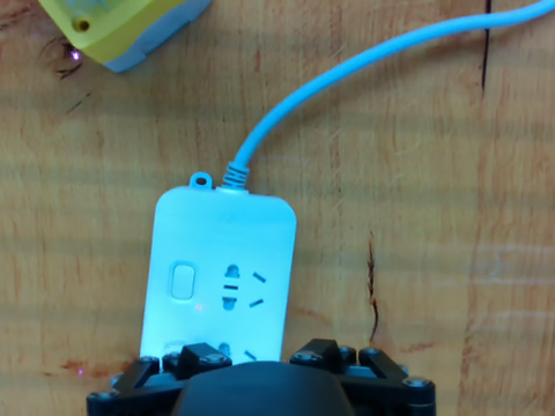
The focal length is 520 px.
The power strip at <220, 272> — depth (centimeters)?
27.2 centimeters

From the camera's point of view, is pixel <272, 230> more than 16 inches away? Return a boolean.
False

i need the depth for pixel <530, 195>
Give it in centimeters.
30.7 centimeters

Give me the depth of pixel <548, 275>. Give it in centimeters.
31.2 centimeters

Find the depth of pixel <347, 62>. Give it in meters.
0.278 meters

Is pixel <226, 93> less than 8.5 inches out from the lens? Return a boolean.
False

